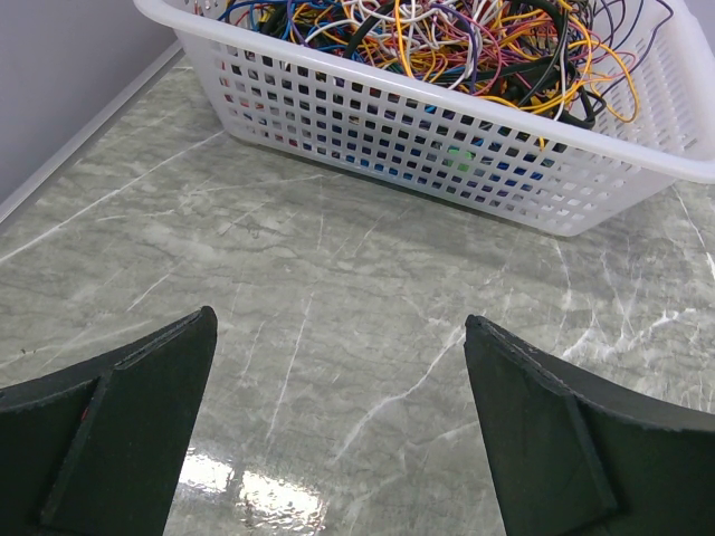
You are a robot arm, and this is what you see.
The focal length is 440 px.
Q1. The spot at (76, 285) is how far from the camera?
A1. The camera is 24 centimetres from the spot at (76, 285).

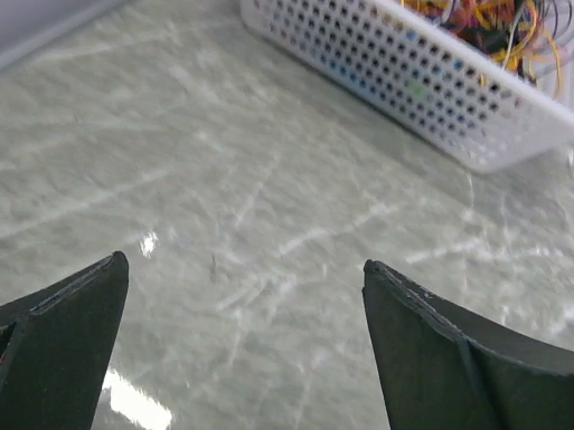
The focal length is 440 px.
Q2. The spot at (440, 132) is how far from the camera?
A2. The camera is 39 centimetres from the spot at (440, 132).

